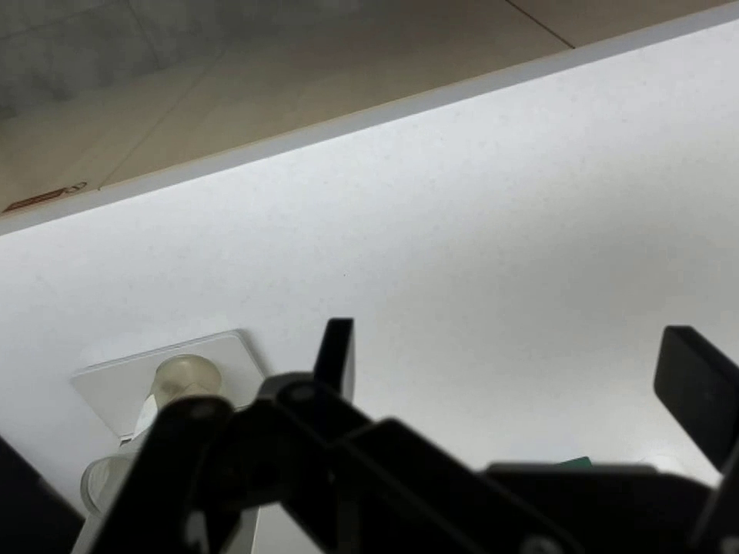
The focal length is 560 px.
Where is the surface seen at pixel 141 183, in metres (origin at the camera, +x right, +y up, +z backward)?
(-0.199, 0.082, -0.509)

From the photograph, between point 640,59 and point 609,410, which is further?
point 609,410

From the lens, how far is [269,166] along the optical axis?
480 millimetres

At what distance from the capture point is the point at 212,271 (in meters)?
0.536

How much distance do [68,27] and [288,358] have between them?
1092 millimetres

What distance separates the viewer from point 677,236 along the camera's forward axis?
513 millimetres

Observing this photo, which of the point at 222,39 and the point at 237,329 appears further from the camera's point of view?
the point at 222,39

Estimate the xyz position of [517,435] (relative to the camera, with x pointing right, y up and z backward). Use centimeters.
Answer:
(17.9, -19.2, -67.2)

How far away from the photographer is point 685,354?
14.0cm

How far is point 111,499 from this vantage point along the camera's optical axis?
1.558 feet

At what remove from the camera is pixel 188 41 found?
1.290m

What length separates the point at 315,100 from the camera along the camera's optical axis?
0.625 m

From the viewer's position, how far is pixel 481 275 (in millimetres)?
540

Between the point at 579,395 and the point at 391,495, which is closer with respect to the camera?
the point at 391,495

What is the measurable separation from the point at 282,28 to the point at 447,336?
3.108ft

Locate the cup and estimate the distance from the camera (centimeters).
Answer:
(188, 375), 54.5 centimeters

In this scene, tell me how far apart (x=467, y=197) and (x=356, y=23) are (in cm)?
65.8

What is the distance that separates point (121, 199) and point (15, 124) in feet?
2.783
